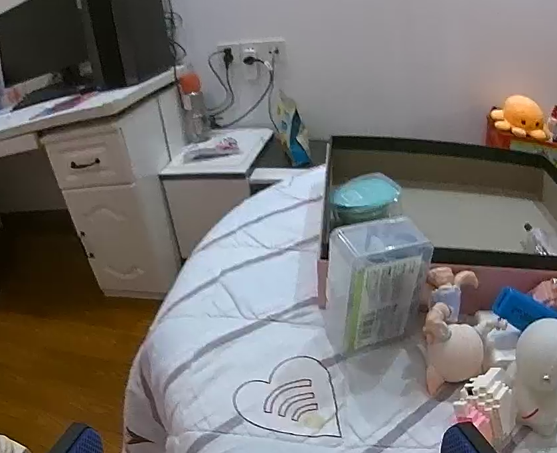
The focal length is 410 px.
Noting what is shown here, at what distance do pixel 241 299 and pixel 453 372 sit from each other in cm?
17.2

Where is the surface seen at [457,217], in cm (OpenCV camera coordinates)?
(19.2, -1.6, 41.4)

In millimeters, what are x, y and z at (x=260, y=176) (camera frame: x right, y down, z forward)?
(-55, -159, 1284)

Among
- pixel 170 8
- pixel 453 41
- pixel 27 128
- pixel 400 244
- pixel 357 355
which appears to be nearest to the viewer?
pixel 400 244

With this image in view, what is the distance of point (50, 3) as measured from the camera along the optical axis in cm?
124.1

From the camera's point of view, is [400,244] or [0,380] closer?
[400,244]

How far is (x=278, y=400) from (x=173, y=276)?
1.267 metres

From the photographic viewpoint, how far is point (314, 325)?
0.295 meters

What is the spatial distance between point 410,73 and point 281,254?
4.013 ft

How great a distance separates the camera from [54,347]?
4.115 ft

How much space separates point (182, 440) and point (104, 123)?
1047 mm

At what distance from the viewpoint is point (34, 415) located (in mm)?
1005

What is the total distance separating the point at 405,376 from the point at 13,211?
251.7 cm

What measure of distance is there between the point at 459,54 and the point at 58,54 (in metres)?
1.471

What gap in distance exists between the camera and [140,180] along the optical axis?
120.3 cm

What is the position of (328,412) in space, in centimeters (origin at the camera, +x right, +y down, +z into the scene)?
(3.1, 11.2, 23.0)

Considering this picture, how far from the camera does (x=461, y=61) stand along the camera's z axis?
127.3cm

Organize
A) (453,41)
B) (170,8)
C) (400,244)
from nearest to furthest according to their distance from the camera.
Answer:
(400,244)
(453,41)
(170,8)

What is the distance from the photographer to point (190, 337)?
0.292 m

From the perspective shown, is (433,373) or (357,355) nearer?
(433,373)

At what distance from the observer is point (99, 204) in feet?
4.028

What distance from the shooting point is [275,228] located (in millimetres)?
416

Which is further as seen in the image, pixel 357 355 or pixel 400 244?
pixel 357 355
